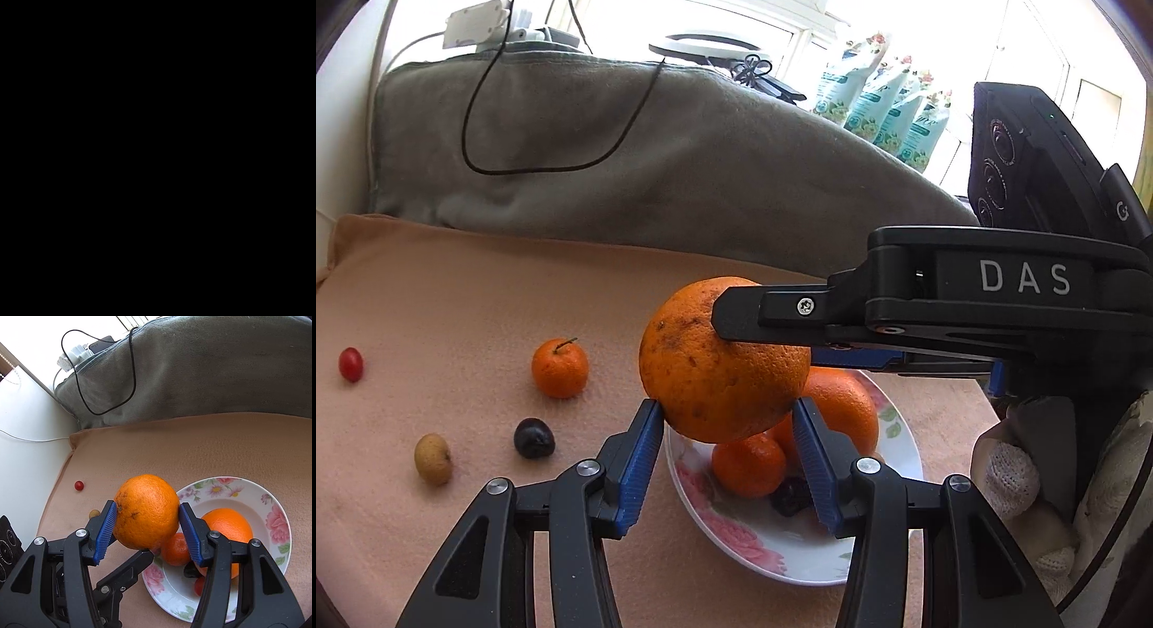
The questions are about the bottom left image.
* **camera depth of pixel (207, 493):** 17.7 cm
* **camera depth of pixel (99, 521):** 8.8 cm
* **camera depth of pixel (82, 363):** 20.1 cm
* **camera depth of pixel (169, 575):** 15.1 cm
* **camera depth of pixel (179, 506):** 11.9 cm
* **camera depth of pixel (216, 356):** 13.5 cm
